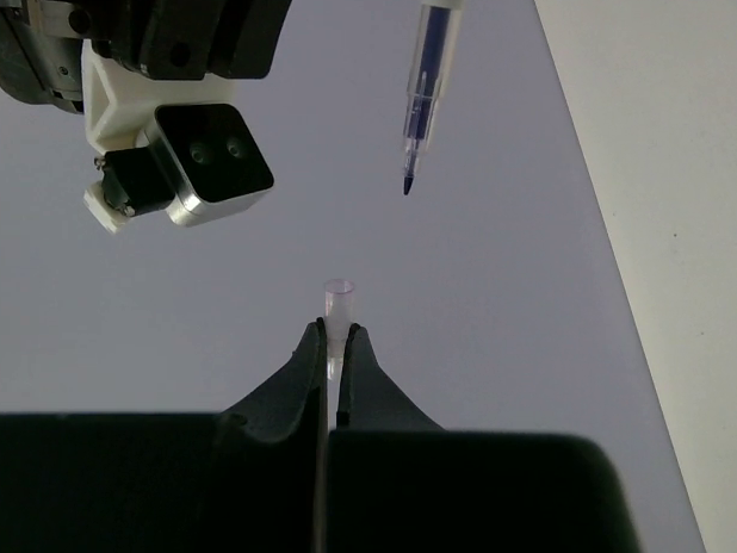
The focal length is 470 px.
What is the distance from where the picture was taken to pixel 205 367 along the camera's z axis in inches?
25.55

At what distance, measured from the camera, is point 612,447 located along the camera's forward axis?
57.7cm

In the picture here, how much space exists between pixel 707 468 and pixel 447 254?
377 millimetres

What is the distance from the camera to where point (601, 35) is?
1.661 feet

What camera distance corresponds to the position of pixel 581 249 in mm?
621

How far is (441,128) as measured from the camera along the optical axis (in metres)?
0.683

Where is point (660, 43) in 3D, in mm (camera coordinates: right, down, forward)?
(255, -204, 409)

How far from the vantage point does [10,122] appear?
0.757 meters

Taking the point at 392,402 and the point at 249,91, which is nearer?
the point at 392,402

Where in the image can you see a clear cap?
(338, 296)

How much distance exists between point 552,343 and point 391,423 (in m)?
0.586

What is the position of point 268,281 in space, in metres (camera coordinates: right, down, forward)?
(-0.143, 0.008, 0.667)

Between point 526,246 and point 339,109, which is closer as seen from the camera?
point 526,246

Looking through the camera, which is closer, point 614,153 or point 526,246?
point 614,153

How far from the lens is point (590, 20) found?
0.523m

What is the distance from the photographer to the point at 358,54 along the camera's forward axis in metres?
0.727

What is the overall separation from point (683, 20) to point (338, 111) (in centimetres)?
45.7

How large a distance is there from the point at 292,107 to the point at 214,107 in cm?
58.0
